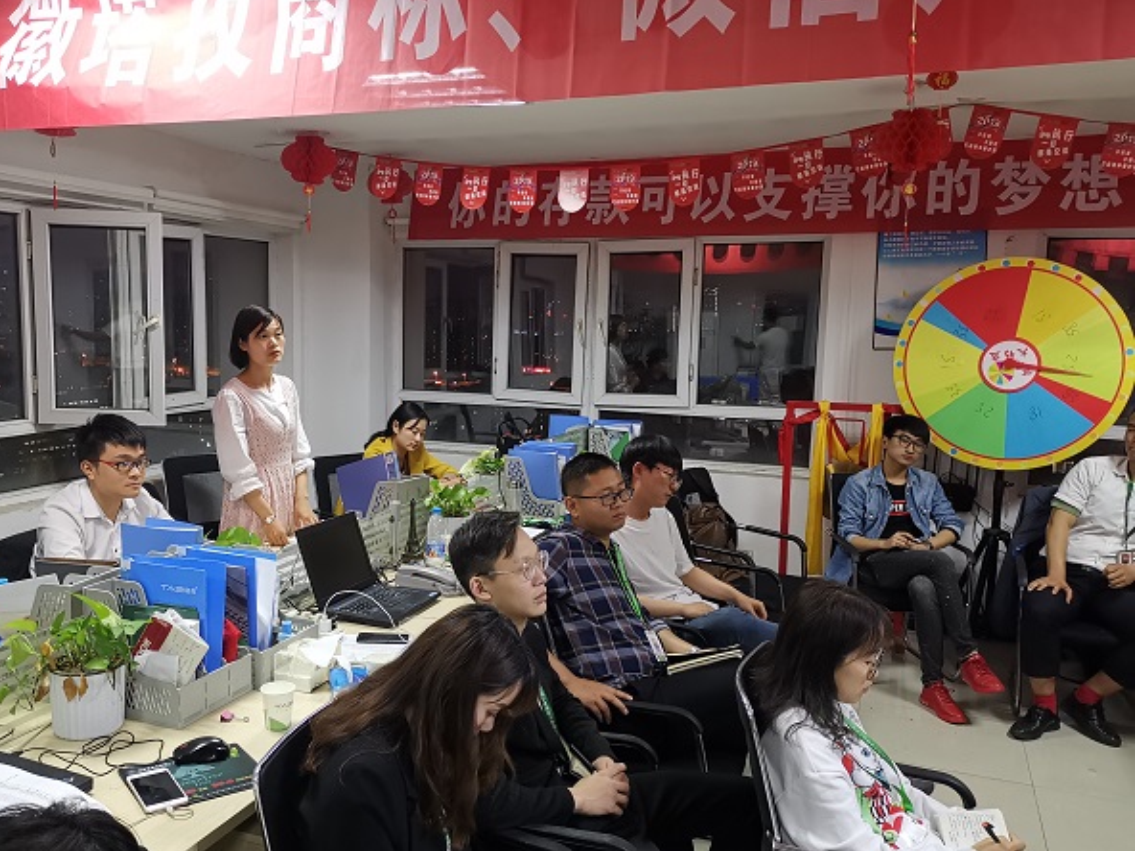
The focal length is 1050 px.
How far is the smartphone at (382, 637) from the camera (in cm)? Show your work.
Edges: (356, 637), (410, 638)
Physical size across the line of sight ~ 14.4 cm
Apparent size = sqrt((410 - 356)**2 + (638 - 637)**2) = 54 px
Depth = focal length * physical size / apparent size = 1050 * 14.4 / 54 = 280.0 cm
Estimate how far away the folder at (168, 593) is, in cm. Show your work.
Edges: (126, 559), (218, 668)
Physical size across the line of sight ~ 31.1 cm
Apparent size = sqrt((218 - 126)**2 + (668 - 559)**2) = 143 px
Depth = focal length * physical size / apparent size = 1050 * 31.1 / 143 = 228.4 cm
